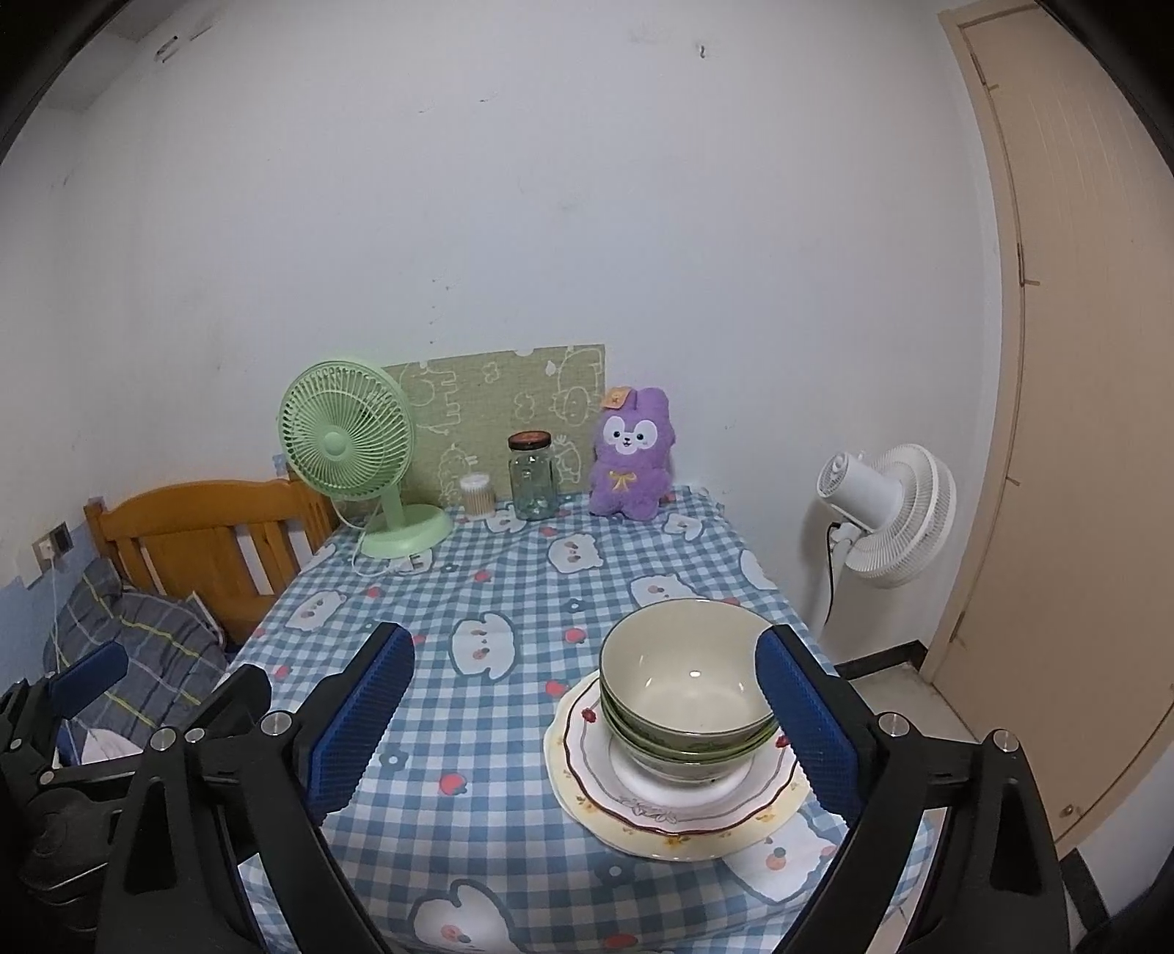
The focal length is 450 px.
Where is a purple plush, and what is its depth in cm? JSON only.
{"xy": [630, 456], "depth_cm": 72.6}
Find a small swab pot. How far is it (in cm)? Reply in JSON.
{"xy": [475, 492], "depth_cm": 76.1}
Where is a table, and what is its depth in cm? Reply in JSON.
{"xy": [514, 586], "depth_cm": 59.0}
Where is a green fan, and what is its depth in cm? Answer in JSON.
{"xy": [353, 456], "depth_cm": 56.8}
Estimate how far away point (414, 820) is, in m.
0.279
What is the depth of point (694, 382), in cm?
79.1
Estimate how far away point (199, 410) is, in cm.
70.3
